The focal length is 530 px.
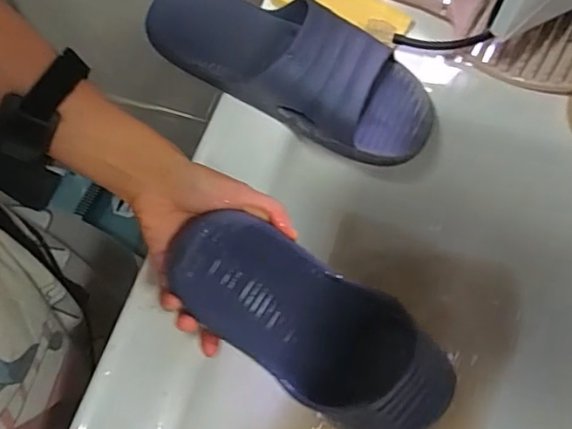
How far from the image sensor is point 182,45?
494 mm

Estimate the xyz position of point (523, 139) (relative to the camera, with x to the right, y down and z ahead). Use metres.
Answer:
(0.226, -0.072, 0.515)

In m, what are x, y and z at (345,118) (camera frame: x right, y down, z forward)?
(0.050, -0.081, 0.449)

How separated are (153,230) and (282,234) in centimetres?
9.6

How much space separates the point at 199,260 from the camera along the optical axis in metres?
0.368

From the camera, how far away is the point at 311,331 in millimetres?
394

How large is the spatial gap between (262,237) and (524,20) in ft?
0.881

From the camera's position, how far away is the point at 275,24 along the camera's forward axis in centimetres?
50.5

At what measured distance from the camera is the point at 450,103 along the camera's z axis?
517 mm

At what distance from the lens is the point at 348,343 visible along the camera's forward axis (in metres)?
0.390

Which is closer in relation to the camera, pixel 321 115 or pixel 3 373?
pixel 3 373

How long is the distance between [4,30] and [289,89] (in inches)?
8.41

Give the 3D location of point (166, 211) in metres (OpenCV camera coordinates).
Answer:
(-0.089, -0.002, 0.389)

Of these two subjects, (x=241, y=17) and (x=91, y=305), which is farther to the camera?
(x=91, y=305)

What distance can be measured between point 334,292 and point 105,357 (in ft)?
0.643

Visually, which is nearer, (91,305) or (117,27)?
(91,305)

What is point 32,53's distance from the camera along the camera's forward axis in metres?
0.338

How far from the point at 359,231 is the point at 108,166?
11.68 inches

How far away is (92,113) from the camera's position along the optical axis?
0.361 m

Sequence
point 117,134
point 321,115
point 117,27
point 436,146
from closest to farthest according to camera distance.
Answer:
point 117,134
point 321,115
point 436,146
point 117,27

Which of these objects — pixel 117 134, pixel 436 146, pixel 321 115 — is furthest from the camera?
pixel 436 146

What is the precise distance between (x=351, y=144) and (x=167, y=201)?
175 millimetres

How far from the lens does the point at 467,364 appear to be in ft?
1.723
